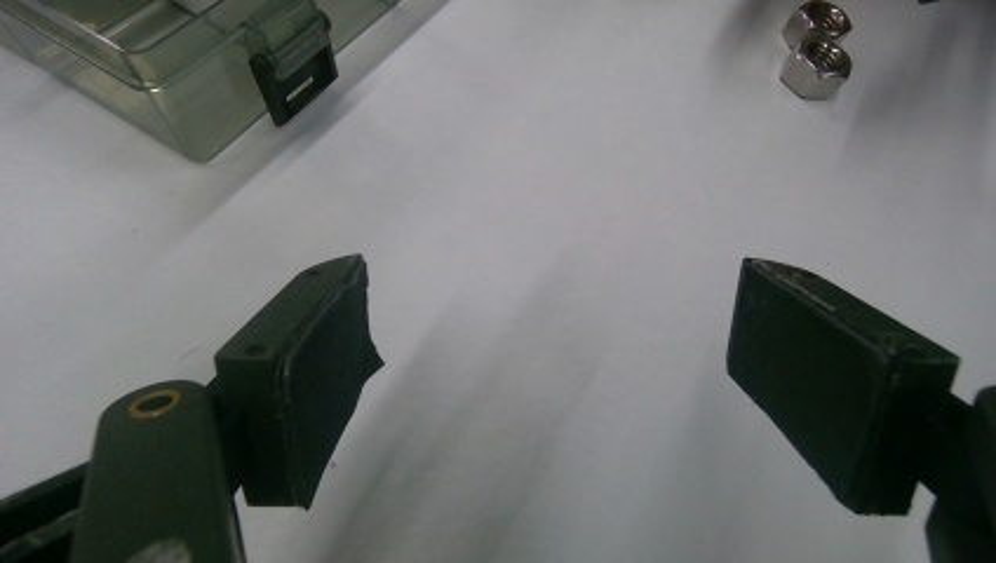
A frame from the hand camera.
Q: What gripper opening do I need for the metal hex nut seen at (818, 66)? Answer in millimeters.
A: around 23 millimeters
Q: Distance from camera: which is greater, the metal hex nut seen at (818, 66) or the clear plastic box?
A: the metal hex nut
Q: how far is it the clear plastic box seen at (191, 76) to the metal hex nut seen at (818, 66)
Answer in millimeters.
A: around 213 millimeters
